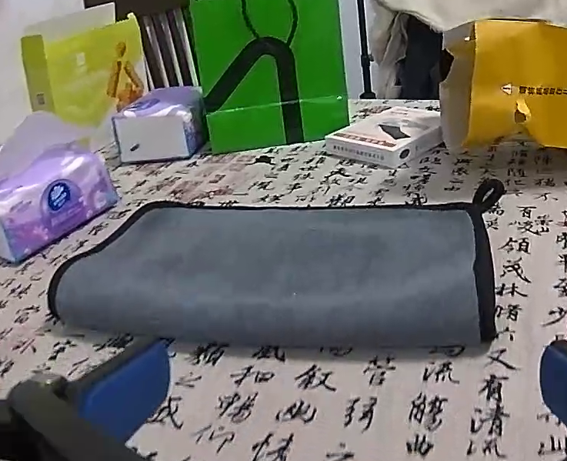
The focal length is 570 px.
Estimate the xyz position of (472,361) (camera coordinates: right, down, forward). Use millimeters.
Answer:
(103, 73, 297)

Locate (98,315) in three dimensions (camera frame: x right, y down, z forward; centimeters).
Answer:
(-12.4, 5.6, 36.3)

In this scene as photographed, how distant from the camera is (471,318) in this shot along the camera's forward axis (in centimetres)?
29.4

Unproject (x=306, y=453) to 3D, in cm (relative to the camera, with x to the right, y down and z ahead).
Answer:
(0.9, 10.7, 25.9)

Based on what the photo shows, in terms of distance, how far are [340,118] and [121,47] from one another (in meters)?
0.356

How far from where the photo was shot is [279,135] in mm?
676

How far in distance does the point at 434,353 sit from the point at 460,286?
41 mm

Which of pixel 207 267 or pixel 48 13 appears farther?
pixel 48 13

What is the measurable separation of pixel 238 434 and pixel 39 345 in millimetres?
175

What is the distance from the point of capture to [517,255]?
385 millimetres

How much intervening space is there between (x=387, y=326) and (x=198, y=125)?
1.475 ft

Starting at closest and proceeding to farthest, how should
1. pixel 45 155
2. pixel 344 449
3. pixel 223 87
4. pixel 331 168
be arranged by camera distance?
pixel 344 449
pixel 45 155
pixel 331 168
pixel 223 87

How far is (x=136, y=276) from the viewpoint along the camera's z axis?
0.377 m

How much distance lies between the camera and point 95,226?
540 mm

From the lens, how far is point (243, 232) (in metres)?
0.448

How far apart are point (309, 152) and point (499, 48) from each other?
277mm

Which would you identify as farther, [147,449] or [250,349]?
[250,349]

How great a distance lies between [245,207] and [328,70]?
0.757 feet

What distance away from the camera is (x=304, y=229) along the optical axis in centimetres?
43.7

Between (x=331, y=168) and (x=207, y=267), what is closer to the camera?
(x=207, y=267)

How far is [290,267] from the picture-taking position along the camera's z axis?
375 millimetres

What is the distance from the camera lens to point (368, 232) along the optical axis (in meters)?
0.416

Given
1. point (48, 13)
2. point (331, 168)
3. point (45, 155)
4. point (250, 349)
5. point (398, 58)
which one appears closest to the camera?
point (250, 349)
